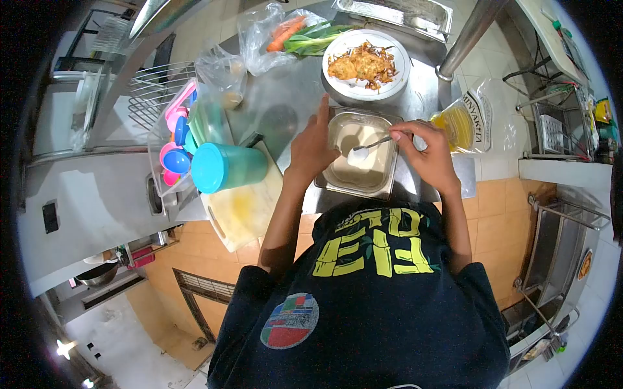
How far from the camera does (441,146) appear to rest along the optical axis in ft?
0.85

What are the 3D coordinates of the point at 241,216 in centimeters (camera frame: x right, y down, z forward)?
(-25.5, 6.2, 59.0)

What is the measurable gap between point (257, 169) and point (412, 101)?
1.427 feet

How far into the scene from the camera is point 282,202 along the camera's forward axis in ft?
1.18

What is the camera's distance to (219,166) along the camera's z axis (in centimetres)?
36.0

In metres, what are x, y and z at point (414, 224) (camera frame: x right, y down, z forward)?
(0.164, 0.048, 0.324)

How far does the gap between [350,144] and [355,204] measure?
15.4 cm

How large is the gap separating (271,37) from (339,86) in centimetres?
27.8

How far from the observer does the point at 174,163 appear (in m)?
0.50

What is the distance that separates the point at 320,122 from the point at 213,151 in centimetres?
22.4

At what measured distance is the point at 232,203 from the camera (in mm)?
590

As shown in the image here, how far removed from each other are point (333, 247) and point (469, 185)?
1.304 feet

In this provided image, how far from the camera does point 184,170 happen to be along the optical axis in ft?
1.79

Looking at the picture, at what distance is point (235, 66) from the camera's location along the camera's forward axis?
41.5 cm

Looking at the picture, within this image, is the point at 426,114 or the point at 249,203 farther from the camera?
the point at 249,203

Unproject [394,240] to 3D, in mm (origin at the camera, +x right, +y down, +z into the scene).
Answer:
(107, 64, 277)

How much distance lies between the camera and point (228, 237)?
62.3cm

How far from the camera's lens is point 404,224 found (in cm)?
31.5

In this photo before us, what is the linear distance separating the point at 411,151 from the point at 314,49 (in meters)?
0.41
